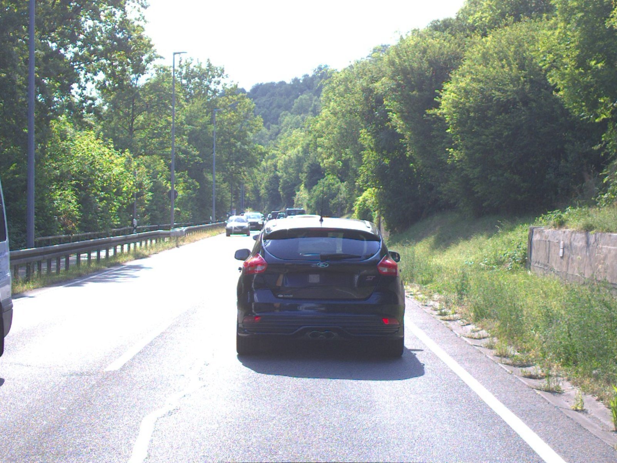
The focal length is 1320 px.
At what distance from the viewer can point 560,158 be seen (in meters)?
38.8

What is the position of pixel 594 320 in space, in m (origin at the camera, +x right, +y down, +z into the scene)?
(2.81, 0.87, 12.98)

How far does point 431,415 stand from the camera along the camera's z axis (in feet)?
32.4

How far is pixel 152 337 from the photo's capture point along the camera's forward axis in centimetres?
1587

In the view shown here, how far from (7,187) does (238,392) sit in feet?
9.45

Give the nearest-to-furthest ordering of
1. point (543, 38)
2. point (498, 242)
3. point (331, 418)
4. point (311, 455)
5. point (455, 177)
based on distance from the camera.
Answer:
point (311, 455), point (331, 418), point (498, 242), point (543, 38), point (455, 177)

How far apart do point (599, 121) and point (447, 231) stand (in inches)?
651

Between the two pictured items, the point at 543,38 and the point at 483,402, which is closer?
the point at 483,402

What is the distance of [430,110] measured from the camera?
46.6 meters

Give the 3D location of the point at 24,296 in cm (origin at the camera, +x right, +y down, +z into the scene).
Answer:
(-265, 60, 1230)

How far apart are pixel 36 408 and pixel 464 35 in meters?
42.0

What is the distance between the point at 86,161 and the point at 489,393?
45.0 meters

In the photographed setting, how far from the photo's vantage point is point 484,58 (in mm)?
40557

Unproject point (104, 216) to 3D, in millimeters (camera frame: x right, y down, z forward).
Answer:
(-9255, -678, 59890)

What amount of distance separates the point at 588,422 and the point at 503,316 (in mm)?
8856

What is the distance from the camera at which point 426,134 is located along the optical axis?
157 ft

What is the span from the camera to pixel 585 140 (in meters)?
34.4

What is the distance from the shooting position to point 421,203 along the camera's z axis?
55.9 m

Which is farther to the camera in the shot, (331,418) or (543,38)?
(543,38)

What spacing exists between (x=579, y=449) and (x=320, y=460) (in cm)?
175

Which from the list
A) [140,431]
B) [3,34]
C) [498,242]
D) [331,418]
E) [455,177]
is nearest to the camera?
[140,431]

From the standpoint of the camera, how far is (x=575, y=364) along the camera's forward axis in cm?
1267
